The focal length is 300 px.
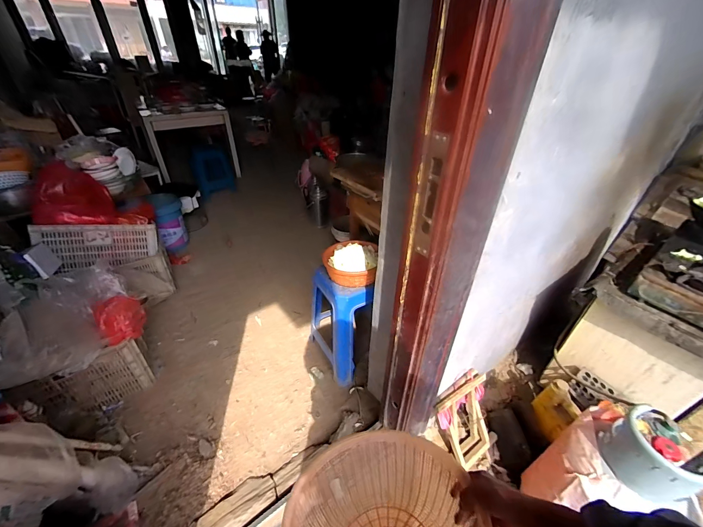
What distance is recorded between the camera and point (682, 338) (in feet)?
3.23

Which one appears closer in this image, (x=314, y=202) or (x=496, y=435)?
(x=496, y=435)

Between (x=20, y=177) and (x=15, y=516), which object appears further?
(x=20, y=177)

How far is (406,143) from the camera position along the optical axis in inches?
28.18

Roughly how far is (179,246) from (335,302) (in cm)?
166.5

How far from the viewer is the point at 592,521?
0.35m

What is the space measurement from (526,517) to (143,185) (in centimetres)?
244.9

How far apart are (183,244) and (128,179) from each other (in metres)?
0.62

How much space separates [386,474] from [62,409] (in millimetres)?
1310

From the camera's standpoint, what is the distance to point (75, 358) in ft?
3.65

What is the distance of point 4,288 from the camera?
3.728 ft

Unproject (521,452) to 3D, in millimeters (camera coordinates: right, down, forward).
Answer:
(710, 792, 1277)

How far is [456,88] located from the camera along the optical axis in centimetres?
49.8

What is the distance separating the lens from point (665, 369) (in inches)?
42.31

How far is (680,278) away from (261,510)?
5.144 feet

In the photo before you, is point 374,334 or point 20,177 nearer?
point 374,334

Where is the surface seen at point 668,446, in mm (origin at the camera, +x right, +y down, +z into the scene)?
(796, 461, 766)

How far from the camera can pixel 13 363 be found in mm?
948

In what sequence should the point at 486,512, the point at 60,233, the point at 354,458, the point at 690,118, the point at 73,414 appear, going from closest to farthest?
the point at 486,512 → the point at 354,458 → the point at 73,414 → the point at 60,233 → the point at 690,118

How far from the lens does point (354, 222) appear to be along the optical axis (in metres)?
1.58

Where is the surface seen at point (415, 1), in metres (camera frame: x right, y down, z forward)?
(0.119, -0.488, 0.567)

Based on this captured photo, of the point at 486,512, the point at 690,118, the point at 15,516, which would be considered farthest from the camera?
the point at 690,118

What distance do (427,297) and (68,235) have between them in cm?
182.5
